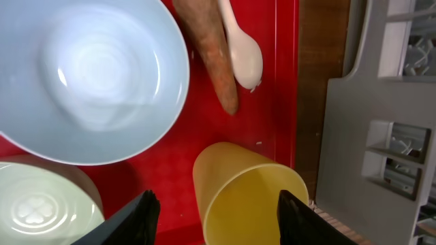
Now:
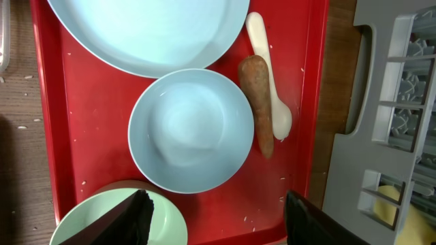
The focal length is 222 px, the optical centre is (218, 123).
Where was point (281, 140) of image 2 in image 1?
[251, 90]
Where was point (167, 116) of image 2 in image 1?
[67, 58]
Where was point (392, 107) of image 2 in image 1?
[407, 23]
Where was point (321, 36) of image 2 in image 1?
out of view
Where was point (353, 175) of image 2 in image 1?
[354, 131]
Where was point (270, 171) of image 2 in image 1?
[240, 133]
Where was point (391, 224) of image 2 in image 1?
[410, 191]
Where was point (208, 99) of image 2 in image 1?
[130, 30]
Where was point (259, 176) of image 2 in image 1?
[224, 141]
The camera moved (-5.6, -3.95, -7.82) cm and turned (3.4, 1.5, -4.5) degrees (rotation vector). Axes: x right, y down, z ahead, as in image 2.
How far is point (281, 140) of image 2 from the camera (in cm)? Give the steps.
In image 1: (251, 90)
Lens distortion: small
Without the rotation = (251, 90) rotated by (-3.4, -1.5, 4.5) degrees = (247, 106)
Shift in x = 247 − 281 = -34 px
Pixels from centre = 247 − 218 = 29 px
Depth = (focal length × move right − pixels from centre × move ahead) ÷ shift = (222 × (-5.6) − 29 × (-7.82)) ÷ (-34) = (-1243.2 − (-226.78)) ÷ (-34) = -1016.42 ÷ (-34) = 29.9 cm
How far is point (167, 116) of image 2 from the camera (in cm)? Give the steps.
In image 1: (67, 58)
Lens distortion: small
Without the rotation = (67, 58) rotated by (-3.4, -1.5, 4.5) degrees = (66, 59)
Shift in x = 66 − 167 = -101 px
Pixels from centre = 66 − 218 = -152 px
Depth = (focal length × move right − pixels from centre × move ahead) ÷ shift = (222 × (-5.6) − (-152) × (-7.82)) ÷ (-101) = (-1243.2 − 1188.64) ÷ (-101) = -2431.84 ÷ (-101) = 24.1 cm
